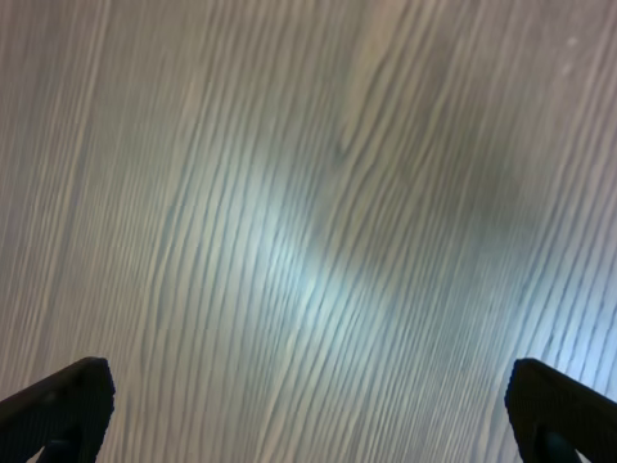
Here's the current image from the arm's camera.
<question>camera to the point at 330,416 distance pls
No need to be exact. Write numbers in words.</question>
<answer>thirty-four centimetres</answer>
<question>Guess how far the point at 172,378 is from the lens. No need to be exact. Write numbers in words.</question>
<answer>thirty-five centimetres</answer>
<question>For this image, determine the depth of the point at 283,395. No need to be exact. Write numbers in words.</question>
<answer>thirty-four centimetres</answer>
<question>How far from the camera would you say the point at 161,192 is? No need to be exact. Write numbers in words.</question>
<answer>thirty-four centimetres</answer>
